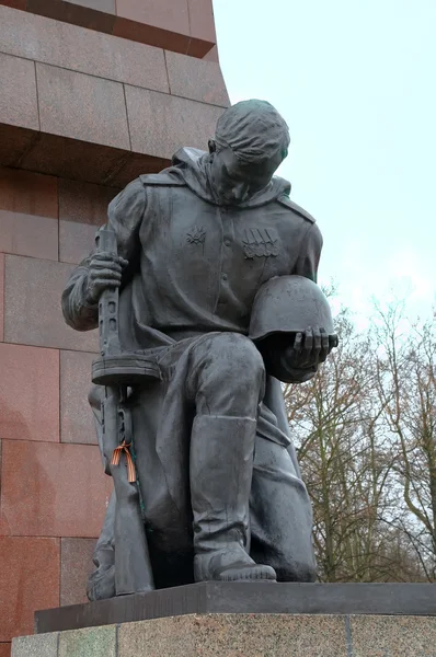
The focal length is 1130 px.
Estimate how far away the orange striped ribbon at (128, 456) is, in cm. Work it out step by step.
Endpoints: (123, 441), (132, 483)
True span ≈ 17.8 cm
Span in pixels = √((132 - 123)² + (483 - 441)²) = 43 px
Distance = focal length · true span / span in pixels = 1130 · 17.8 / 43 = 467.8 cm
